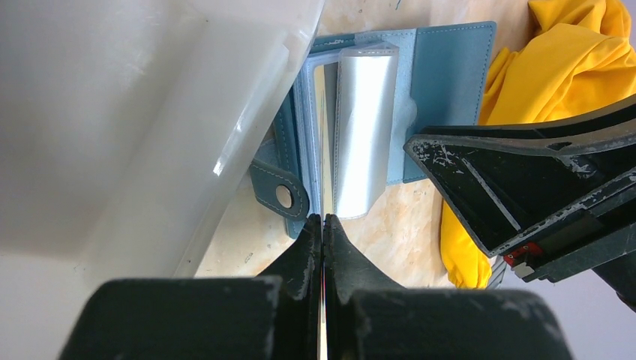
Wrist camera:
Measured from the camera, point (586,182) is 5.6 inches away.
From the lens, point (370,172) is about 7.0 inches away.
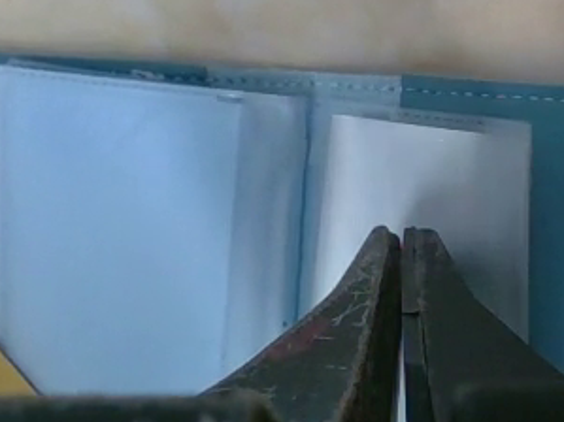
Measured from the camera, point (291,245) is 6.8 inches away.
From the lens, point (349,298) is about 4.2 inches away.
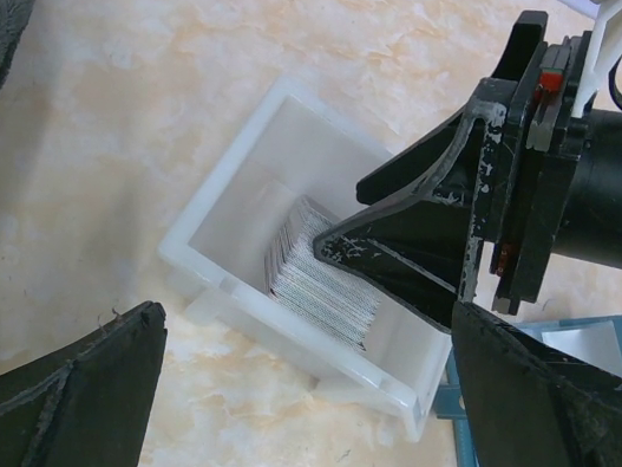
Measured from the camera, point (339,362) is 9.3 inches away.
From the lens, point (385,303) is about 13.6 inches away.
